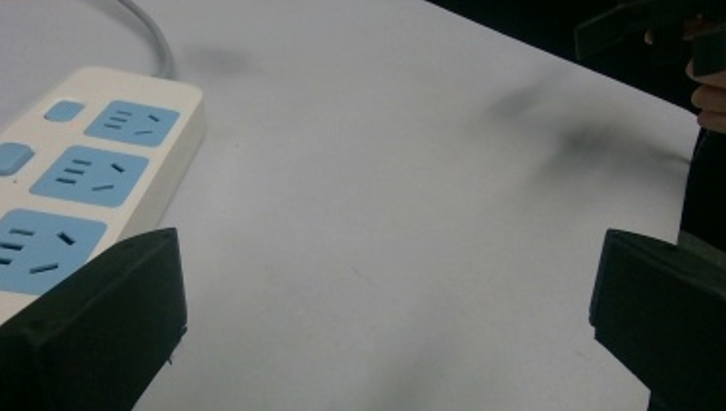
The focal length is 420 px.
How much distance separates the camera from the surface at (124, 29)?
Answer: 12.9 inches
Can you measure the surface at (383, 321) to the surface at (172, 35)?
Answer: 11.7 inches
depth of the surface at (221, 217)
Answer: 8.2 inches
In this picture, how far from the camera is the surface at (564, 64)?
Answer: 20.1 inches
